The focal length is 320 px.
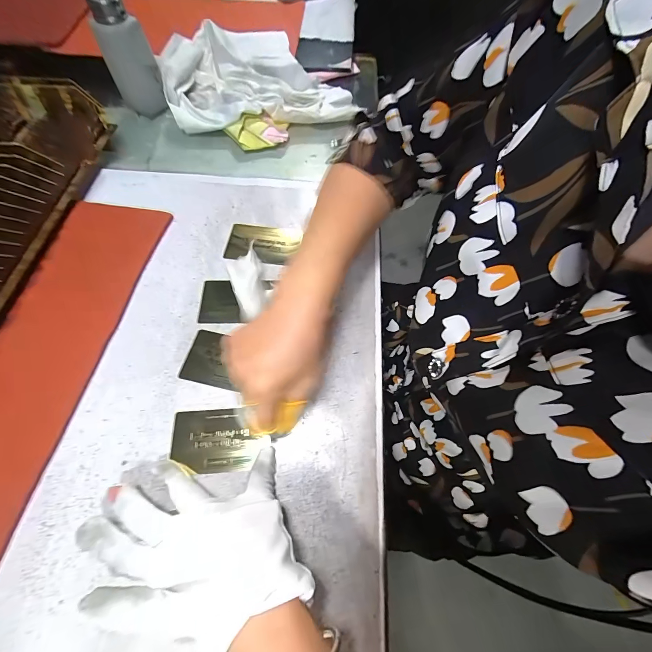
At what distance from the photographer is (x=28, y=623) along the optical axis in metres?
0.23

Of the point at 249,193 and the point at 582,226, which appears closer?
the point at 582,226

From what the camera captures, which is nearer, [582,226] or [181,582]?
[582,226]

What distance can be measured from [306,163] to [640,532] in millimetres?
470

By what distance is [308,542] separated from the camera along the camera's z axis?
249mm

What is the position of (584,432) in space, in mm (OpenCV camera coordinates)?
(105, 43, 129)

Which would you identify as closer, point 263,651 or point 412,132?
point 263,651

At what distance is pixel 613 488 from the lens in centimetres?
12.5

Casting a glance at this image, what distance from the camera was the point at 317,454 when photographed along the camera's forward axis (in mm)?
277

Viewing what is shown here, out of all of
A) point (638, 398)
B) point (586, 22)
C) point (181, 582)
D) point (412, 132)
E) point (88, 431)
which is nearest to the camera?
point (638, 398)

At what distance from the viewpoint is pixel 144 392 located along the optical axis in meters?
0.30

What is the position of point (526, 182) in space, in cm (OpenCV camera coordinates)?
(9.7, -7.0, 15.4)

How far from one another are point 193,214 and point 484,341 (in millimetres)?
362

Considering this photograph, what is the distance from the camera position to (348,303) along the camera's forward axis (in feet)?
1.12

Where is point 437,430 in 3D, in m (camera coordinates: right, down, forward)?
(0.112, 0.105, 0.320)

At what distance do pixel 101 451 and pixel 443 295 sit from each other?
12.12 inches

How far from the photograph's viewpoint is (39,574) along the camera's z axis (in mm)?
238

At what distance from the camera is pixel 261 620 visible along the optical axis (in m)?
0.17

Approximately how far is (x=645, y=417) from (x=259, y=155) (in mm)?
483

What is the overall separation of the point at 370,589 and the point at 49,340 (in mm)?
377

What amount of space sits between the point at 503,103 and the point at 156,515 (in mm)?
341

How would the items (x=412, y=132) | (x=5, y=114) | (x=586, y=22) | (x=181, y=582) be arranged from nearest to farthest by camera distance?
(x=586, y=22) → (x=181, y=582) → (x=412, y=132) → (x=5, y=114)

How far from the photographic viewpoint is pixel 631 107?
0.12 meters
